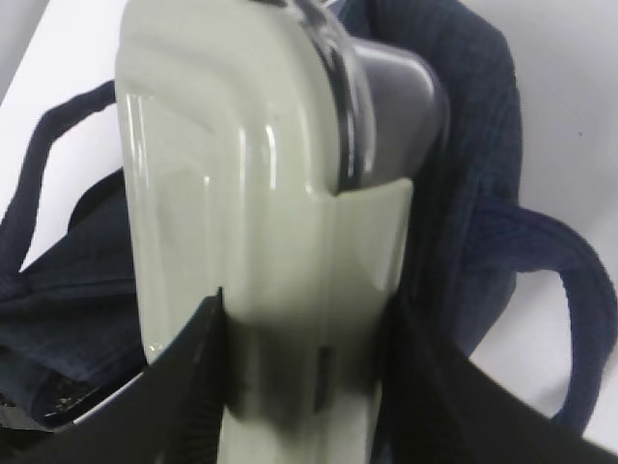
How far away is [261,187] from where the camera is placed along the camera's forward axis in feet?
0.297

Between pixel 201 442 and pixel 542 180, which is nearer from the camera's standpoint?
pixel 201 442

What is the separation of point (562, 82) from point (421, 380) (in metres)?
0.223

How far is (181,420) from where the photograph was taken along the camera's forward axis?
0.227 feet

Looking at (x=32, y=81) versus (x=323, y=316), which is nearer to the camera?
(x=323, y=316)

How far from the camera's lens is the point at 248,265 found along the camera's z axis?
95 millimetres

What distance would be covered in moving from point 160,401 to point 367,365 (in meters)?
0.049

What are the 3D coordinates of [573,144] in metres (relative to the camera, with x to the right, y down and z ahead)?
(0.133, -0.035, 0.242)

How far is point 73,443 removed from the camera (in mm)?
62

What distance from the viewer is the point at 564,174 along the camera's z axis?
0.242 m

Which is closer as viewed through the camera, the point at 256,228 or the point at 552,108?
the point at 256,228

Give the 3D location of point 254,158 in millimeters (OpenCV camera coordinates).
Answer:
(-11, -11, 90)

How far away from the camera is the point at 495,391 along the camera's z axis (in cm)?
7.6

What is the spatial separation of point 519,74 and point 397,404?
0.221 metres

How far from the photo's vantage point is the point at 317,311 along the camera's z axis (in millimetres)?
95

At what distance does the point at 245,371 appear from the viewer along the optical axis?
104 millimetres
